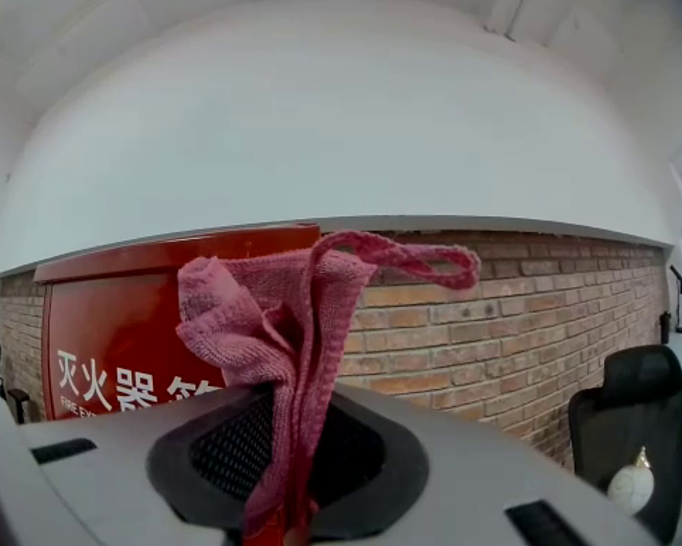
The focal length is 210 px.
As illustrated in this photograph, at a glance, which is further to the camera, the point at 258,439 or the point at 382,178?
the point at 382,178

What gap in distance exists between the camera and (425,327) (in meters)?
0.57

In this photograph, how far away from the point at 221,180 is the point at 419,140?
20.98 inches

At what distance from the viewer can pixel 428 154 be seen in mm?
518

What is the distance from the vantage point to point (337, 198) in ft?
1.55

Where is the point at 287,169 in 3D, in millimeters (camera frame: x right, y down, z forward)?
(-122, -254, 476)

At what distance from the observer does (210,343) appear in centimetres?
8.2

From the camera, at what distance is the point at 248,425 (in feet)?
0.22

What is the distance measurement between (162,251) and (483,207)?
0.64 metres

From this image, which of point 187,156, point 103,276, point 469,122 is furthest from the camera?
point 469,122

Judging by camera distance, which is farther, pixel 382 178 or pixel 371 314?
pixel 371 314

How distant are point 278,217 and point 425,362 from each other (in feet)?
1.73

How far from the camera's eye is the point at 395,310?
57.3cm

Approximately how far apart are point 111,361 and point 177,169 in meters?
0.58

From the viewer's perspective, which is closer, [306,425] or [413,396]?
[306,425]

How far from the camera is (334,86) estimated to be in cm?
54.8

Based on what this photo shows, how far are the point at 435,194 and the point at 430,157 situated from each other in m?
0.11

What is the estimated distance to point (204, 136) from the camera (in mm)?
480

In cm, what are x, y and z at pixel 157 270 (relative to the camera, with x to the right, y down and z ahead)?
(-12.6, -0.1, 11.5)

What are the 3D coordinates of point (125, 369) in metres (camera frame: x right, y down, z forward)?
(-0.158, 0.076, 0.102)

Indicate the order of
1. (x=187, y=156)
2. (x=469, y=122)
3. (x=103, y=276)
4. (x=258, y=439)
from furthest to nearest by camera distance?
(x=469, y=122) → (x=187, y=156) → (x=103, y=276) → (x=258, y=439)

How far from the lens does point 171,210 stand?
16.99 inches

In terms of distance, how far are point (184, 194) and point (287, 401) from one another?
58.4cm
